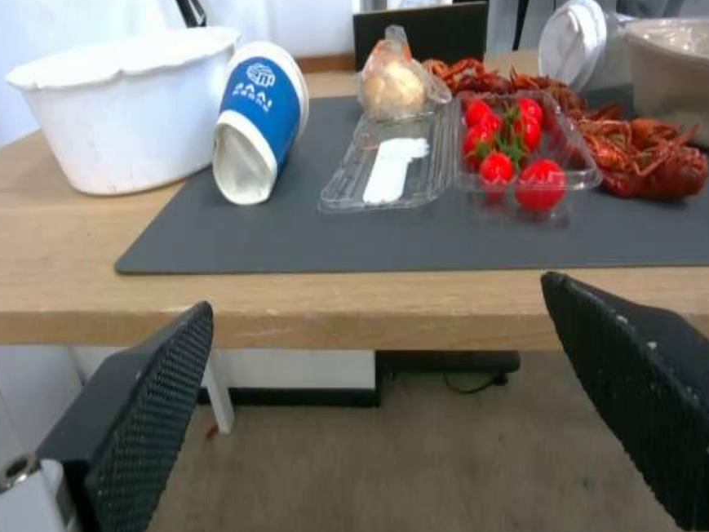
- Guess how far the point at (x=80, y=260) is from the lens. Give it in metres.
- Depth: 0.33 metres.
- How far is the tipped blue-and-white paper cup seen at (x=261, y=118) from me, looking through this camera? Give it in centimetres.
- Approximately 35 centimetres.
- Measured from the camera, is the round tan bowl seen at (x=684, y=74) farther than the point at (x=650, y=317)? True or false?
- True.
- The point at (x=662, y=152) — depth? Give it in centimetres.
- Approximately 30 centimetres.
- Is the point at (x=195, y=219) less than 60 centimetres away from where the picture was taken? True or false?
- True.
